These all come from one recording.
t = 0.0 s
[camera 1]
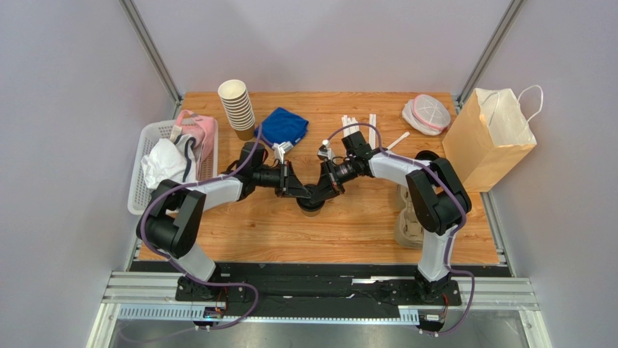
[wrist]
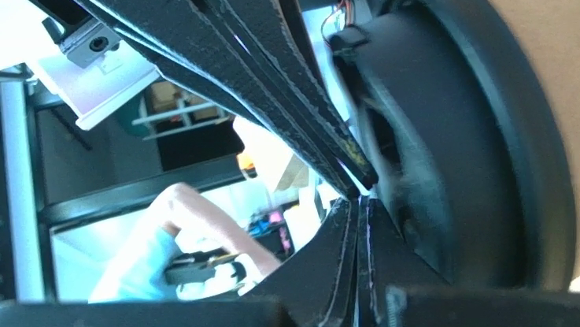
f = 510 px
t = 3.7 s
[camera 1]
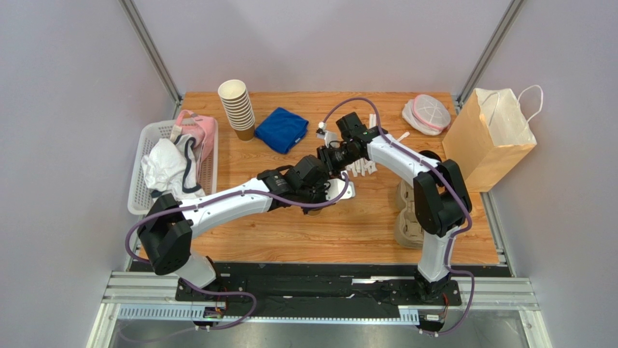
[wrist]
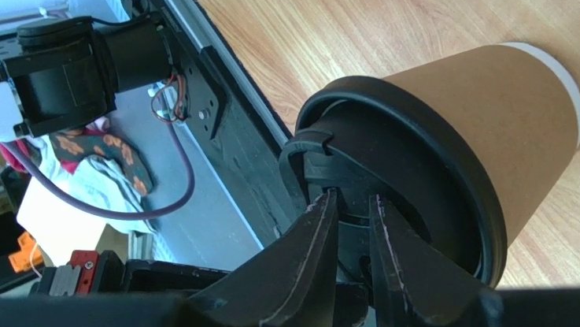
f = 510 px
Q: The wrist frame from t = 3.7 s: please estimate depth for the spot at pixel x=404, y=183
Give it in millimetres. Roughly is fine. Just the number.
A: 145
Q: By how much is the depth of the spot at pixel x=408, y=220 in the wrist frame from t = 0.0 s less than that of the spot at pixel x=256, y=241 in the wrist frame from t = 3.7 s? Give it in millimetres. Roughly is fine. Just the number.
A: 408
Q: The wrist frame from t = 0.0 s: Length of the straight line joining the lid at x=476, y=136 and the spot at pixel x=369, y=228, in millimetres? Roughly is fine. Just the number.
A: 34
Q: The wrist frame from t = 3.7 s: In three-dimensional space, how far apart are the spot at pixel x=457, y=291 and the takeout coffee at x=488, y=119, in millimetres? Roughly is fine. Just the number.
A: 98
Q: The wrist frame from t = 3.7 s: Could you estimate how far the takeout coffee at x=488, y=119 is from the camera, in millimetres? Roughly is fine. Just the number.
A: 160
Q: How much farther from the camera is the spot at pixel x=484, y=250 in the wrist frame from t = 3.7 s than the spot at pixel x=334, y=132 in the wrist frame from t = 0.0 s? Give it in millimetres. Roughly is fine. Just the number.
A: 22
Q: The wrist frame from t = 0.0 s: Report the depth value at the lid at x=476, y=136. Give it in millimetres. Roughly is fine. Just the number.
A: 90
